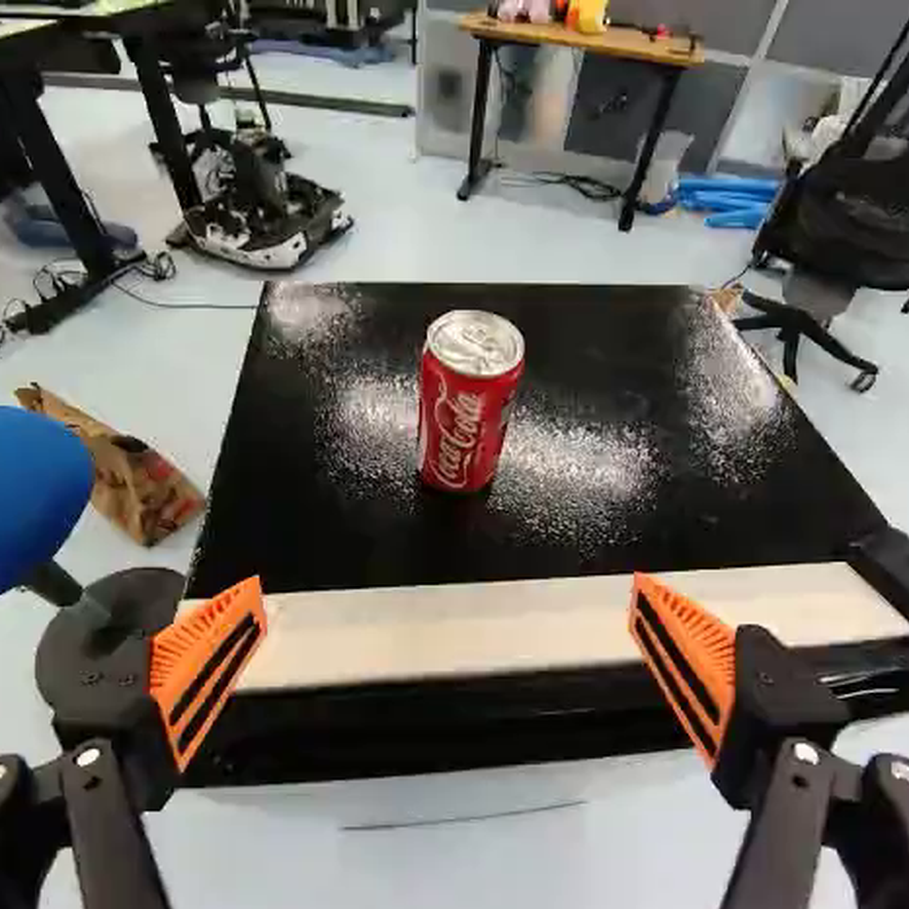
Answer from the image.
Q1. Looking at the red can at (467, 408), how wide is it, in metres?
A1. 0.054 m

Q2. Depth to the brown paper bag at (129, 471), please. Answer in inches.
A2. 38.4 in

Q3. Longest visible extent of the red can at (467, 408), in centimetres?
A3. 11.5 cm

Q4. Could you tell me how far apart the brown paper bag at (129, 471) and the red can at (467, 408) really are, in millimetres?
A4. 983 mm

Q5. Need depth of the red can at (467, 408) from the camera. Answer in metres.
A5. 0.256 m

